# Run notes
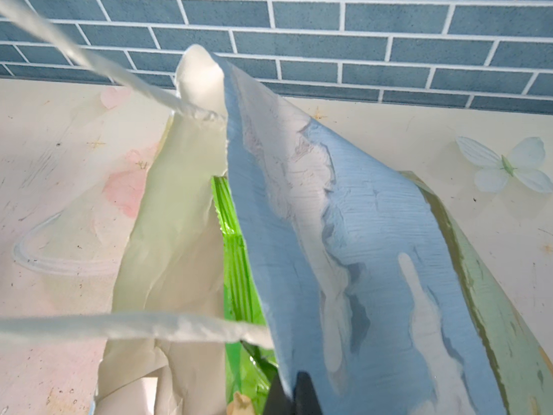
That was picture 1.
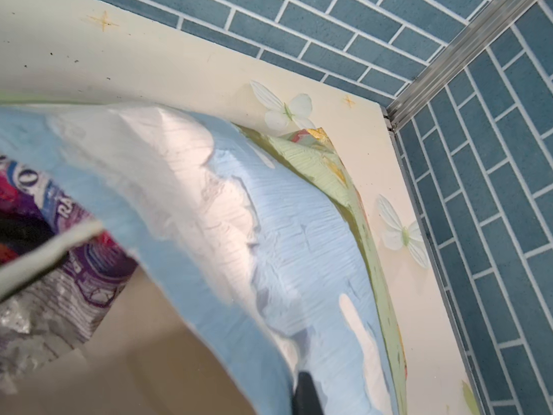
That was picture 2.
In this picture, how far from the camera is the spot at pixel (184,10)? 45.1 cm
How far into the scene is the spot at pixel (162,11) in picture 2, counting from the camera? 45.0 cm
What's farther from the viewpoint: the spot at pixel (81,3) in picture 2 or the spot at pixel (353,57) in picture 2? the spot at pixel (353,57) in picture 2
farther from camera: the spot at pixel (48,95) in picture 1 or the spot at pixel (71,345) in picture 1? the spot at pixel (48,95) in picture 1
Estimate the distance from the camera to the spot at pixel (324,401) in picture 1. 8.5 cm
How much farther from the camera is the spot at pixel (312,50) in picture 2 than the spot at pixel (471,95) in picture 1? 7.2 cm
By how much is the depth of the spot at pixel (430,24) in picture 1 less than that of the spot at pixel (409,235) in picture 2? 10.7 cm
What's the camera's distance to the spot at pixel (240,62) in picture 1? 49.3 cm
